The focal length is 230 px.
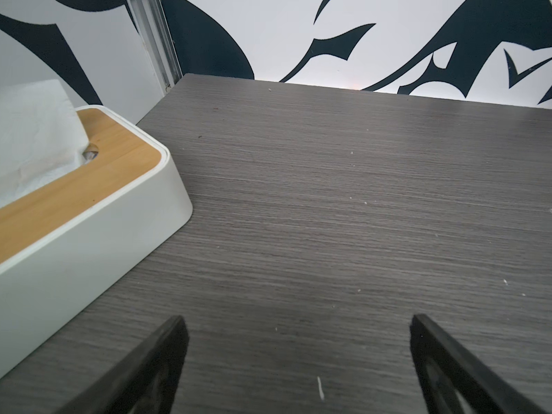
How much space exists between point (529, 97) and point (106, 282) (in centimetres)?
63.4

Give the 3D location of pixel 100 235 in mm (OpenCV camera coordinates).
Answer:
(-107, 16, 153)

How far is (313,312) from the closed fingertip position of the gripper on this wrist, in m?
0.073

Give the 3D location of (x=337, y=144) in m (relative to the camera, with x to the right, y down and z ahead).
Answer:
(0.079, -0.073, 0.280)

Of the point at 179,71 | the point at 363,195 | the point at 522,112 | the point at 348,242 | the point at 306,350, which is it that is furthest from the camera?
the point at 179,71

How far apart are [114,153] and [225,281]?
0.122 meters

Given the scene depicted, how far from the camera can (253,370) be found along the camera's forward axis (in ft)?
0.477

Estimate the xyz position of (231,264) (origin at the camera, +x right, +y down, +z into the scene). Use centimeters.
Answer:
(-3.4, 4.2, 18.9)

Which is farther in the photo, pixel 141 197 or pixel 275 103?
pixel 275 103

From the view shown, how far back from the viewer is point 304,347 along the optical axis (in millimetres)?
151

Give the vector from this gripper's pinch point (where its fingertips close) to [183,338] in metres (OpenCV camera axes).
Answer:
(-0.045, 0.003, 0.005)

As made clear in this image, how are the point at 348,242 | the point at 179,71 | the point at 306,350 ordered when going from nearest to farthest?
1. the point at 306,350
2. the point at 348,242
3. the point at 179,71

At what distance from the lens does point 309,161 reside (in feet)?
0.859

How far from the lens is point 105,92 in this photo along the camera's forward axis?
0.346 meters

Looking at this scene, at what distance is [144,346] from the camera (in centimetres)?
7.9

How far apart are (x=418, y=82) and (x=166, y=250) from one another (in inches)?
17.88

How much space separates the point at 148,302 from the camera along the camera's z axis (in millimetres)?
174

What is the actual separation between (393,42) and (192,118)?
333 mm

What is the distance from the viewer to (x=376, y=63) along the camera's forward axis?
0.376 m

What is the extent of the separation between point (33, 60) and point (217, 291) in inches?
11.97

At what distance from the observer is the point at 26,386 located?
14.9cm

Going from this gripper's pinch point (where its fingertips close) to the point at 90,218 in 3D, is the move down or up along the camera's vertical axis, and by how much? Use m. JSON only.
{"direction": "up", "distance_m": 0.041}

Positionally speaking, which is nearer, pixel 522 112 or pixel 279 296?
pixel 279 296

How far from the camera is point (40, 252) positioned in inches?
5.23

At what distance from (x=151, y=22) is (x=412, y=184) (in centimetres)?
45.4

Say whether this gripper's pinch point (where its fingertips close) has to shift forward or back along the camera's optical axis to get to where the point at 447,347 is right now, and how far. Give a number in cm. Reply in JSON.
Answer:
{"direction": "back", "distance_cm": 2.7}

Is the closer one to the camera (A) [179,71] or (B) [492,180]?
(B) [492,180]
